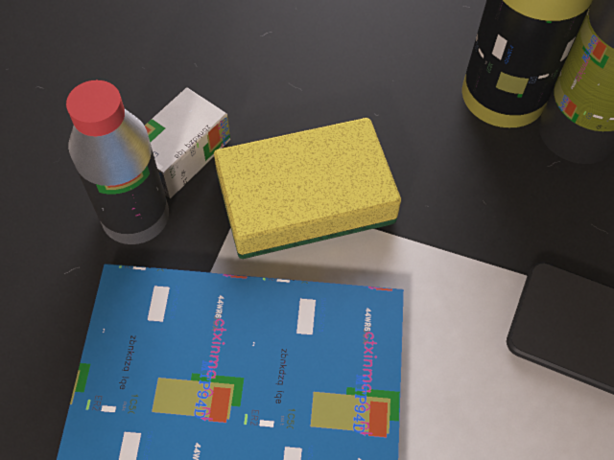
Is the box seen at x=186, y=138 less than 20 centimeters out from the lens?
no
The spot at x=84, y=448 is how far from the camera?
45.1 centimeters
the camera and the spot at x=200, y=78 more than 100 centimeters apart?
no
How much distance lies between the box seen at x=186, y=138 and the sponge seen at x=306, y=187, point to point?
9.2 centimeters
